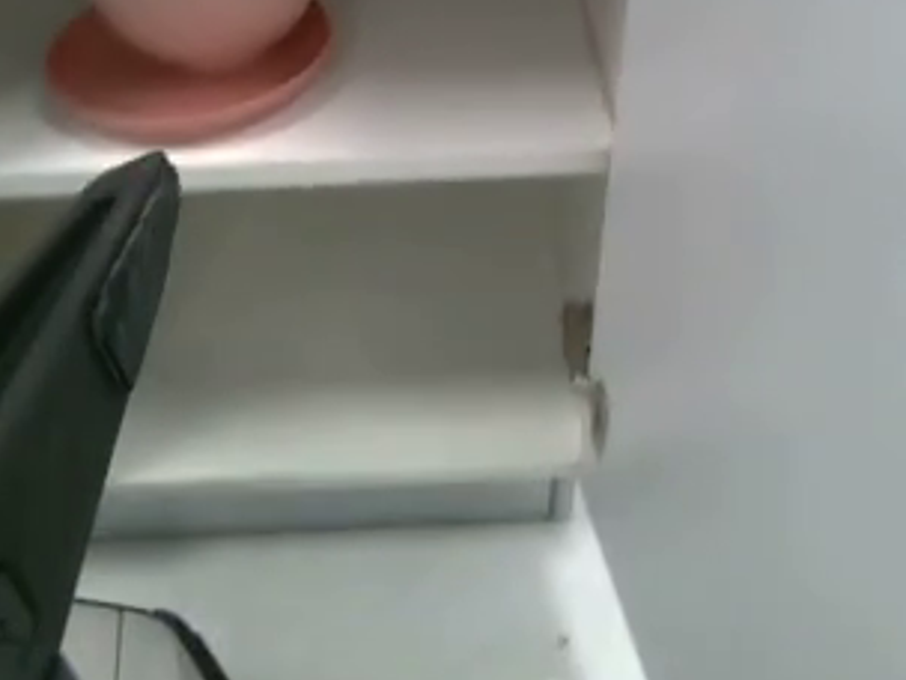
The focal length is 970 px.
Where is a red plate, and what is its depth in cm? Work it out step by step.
Position in the image: (150, 102)
Edges: (49, 78), (320, 71)
Apparent span = √((320 − 49)² + (78 − 71)²) = 271 px
Real span ≈ 15.3 cm
Depth = focal length × real span / apparent span = 970 × 15.3 / 271 = 54.8 cm
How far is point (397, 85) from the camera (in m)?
0.546
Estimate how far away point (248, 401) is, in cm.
72.6
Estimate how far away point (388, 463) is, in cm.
69.5
